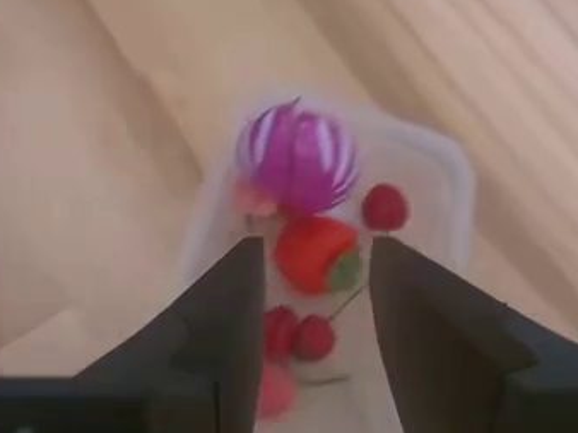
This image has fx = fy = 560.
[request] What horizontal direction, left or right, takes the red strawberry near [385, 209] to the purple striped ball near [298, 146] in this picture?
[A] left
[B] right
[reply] [A]
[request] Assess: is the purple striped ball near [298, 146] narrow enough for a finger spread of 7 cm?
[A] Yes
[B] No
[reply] [A]
